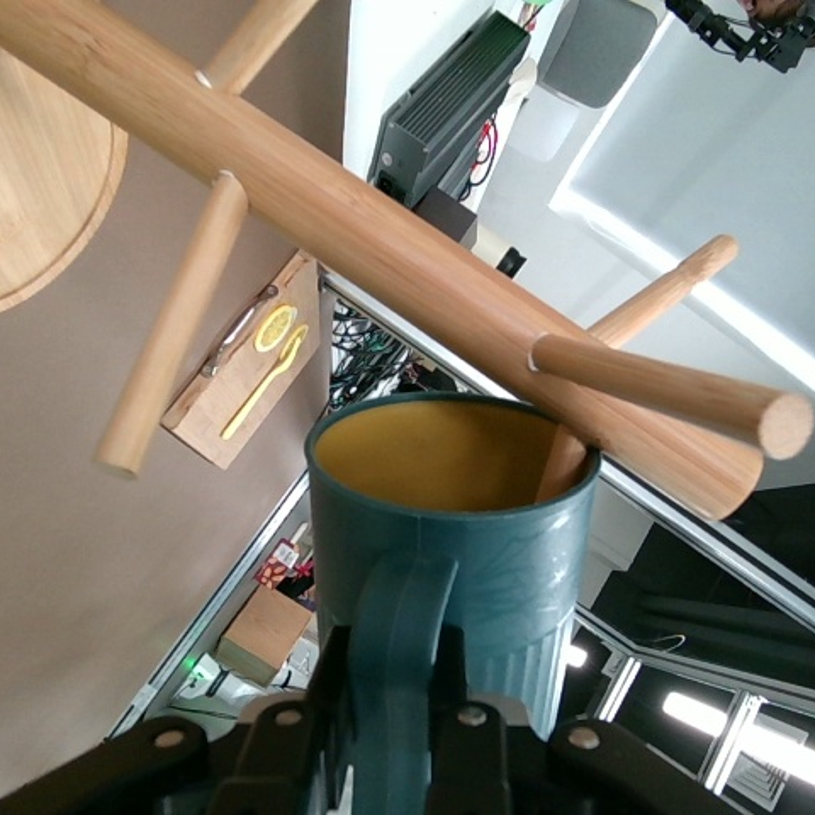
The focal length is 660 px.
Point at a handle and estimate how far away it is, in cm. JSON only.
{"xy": [406, 590], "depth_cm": 14.1}
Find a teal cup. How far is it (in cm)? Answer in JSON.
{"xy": [433, 533], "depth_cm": 14.9}
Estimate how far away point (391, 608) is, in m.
0.138
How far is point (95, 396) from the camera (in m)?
0.489
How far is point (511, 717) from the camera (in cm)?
14.0
